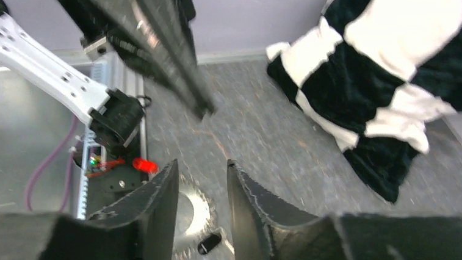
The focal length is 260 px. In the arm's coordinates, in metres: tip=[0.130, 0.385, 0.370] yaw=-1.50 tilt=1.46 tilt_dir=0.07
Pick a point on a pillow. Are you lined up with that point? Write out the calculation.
Pillow: at (369, 73)
Spot straight below the gripper: (194, 258)
Gap right in the picture: about 0.300 m
Gap up in the picture: about 0.276 m
Picture right, in the arm's axes = (cos(yaw), sin(yaw)) = (cos(-1.50), sin(-1.50)) = (0.071, -0.997)
Picture up, in the arm's axes = (-sin(yaw), cos(yaw)) = (0.997, 0.071)
Move = gap right * picture right + gap up * picture up = 0.300 * (0.071, -0.997) + 0.276 * (0.997, 0.071) = (0.296, -0.280) m
New position = tip + move = (0.130, 0.385) + (0.296, -0.280) = (0.426, 0.105) m
Length of the move = sqrt(0.296^2 + (-0.280)^2) = 0.407 m
Lined up (within 0.02 m)? 0.407 >= 0.02, so no
